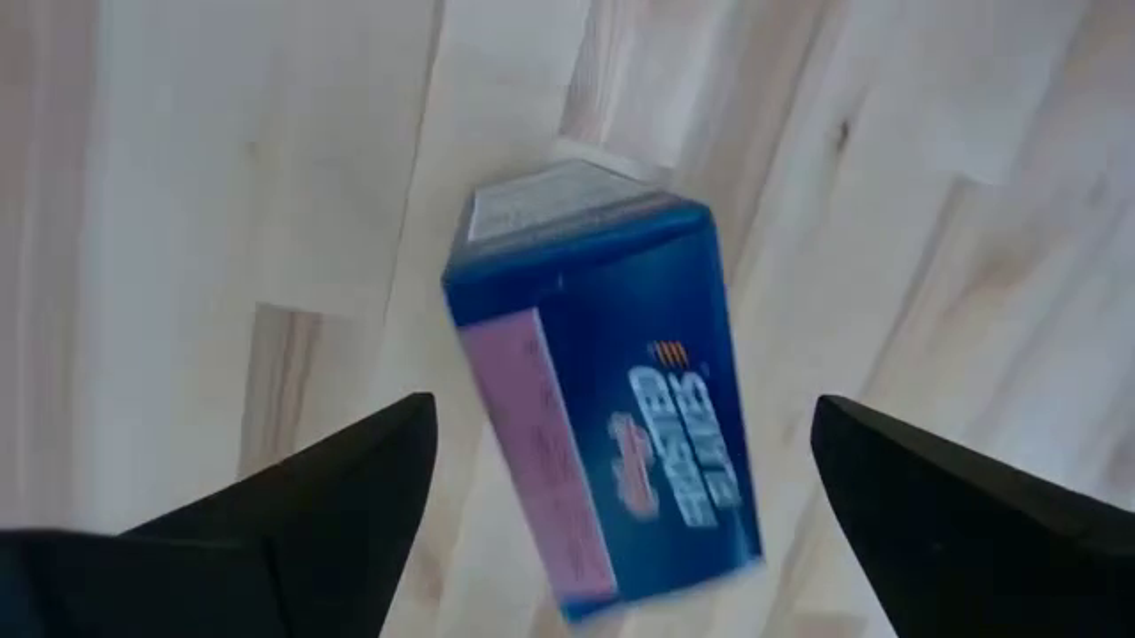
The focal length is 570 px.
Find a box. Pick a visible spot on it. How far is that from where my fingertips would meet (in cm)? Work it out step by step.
Where the fingertips would meet: pixel (631, 419), depth ≈ 10.9 cm
Box: pixel (586, 286), depth ≈ 8.3 cm
Forward = object depth − fingertip depth = 8.3 − 10.9 = -2.6 cm
Right of the fingertips ≈ -0.9 cm
Down from the fingertips ≈ -2.4 cm
Distance = √(forward² + right² + down²) = √((-2.6)² + (-0.9)² + (-2.4)²) = 3.7 cm
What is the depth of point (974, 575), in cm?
6.9
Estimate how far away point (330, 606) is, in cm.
6.8
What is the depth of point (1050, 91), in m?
0.214
